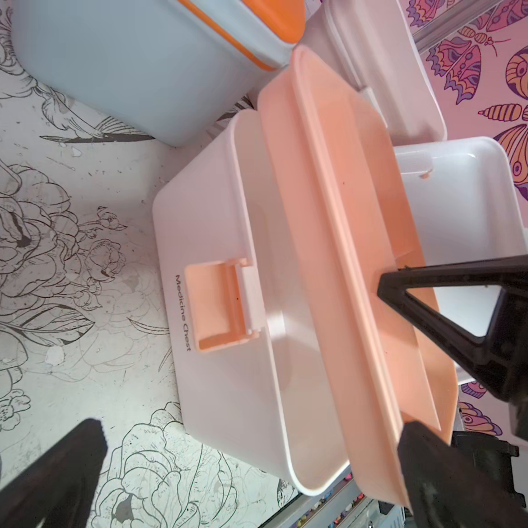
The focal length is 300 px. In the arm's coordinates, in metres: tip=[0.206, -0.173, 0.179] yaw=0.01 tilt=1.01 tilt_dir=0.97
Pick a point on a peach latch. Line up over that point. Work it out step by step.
Peach latch: pixel (215, 305)
Where the gripper would land: (94, 398)
Error right in the picture: about 0.024 m
Error up in the picture: about 0.050 m
Picture right, in the arm's axes = (cos(yaw), sin(yaw)) = (cos(0.01), sin(0.01)) = (1.000, 0.010)
Picture up, in the arm's axes = (-sin(yaw), cos(yaw)) = (-0.010, 1.000)
Move = error right * picture right + error up * picture up = 0.024 * (1.000, 0.010) + 0.050 * (-0.010, 1.000) = (0.024, 0.050) m
New position = tip + move = (0.206, -0.173) + (0.024, 0.050) = (0.230, -0.123) m
Length of the move = sqrt(0.024^2 + 0.050^2) = 0.055 m
Lined up already (within 0.02 m)? 0.055 >= 0.02, so no
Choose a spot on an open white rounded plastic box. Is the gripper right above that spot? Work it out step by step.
Open white rounded plastic box: pixel (225, 399)
Where the gripper would land: (94, 398)
Error right in the picture: about 0.056 m
Error up in the picture: about 0.000 m
Picture right, in the arm's axes = (cos(yaw), sin(yaw)) = (cos(0.01), sin(0.01)) = (1.000, 0.010)
Picture up, in the arm's axes = (-sin(yaw), cos(yaw)) = (-0.010, 1.000)
Move = error right * picture right + error up * picture up = 0.056 * (1.000, 0.010) + 0.000 * (-0.010, 1.000) = (0.056, 0.001) m
New position = tip + move = (0.206, -0.173) + (0.056, 0.001) = (0.262, -0.172) m
Length of the move = sqrt(0.056^2 + 0.001^2) = 0.056 m
Lined up (within 0.02 m)? 0.056 >= 0.02, so no
